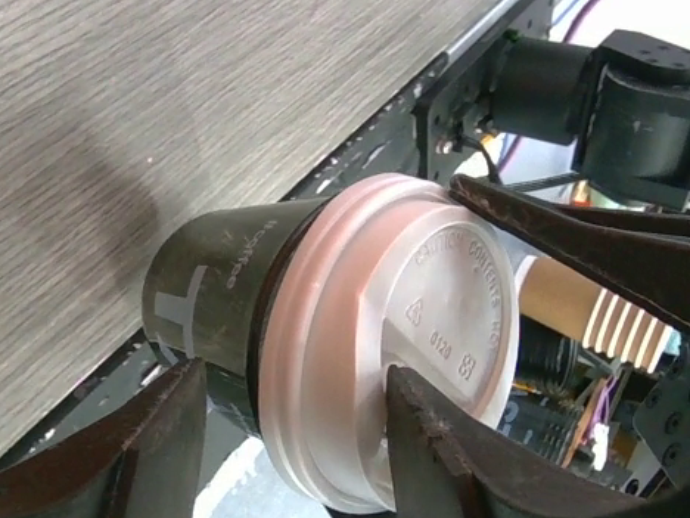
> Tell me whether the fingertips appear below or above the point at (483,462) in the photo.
Above
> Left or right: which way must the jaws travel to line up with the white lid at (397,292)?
Right
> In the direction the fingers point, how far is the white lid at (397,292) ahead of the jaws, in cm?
About 1.2 cm
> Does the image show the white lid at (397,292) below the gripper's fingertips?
No
